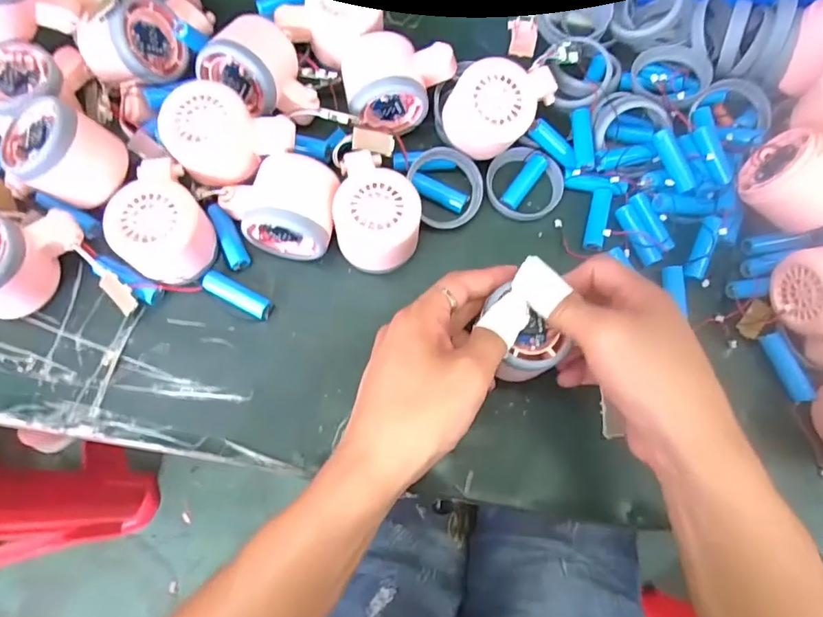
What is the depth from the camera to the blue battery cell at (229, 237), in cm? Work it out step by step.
Edge pixels: (214, 202), (242, 269)
True size parallel to the image plane ≈ 5.3 cm
Size in pixels = √((242 − 214)² + (269 − 202)²) = 73 px
Focal length ≈ 520 px
Depth = focal length × true size / size in pixels = 520 × 5.3 / 73 = 37.8 cm
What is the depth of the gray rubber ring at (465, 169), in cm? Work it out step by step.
Edge pixels: (445, 147), (445, 230)
True size parallel to the image plane ≈ 6.2 cm
Size in pixels = 230 − 147 = 83 px
Depth = focal length × true size / size in pixels = 520 × 6.2 / 83 = 38.8 cm
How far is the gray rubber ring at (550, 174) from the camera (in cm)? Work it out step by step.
Edge pixels: (485, 184), (563, 184)
True size parallel to the image plane ≈ 6.0 cm
Size in pixels = 563 − 485 = 78 px
Depth = focal length × true size / size in pixels = 520 × 6.0 / 78 = 40.0 cm
